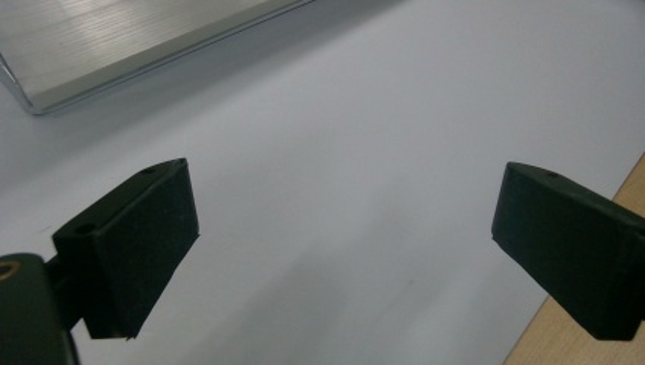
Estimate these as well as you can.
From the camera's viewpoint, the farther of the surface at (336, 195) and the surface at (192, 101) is the surface at (192, 101).
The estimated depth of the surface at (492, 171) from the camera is 0.18 m.
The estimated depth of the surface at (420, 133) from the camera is 0.20 m.
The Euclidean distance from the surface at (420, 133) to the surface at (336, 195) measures 0.07 m.
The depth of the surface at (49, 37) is 0.21 m.
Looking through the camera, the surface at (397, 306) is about 0.14 m away.
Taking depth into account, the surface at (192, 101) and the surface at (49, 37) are 0.11 m apart.
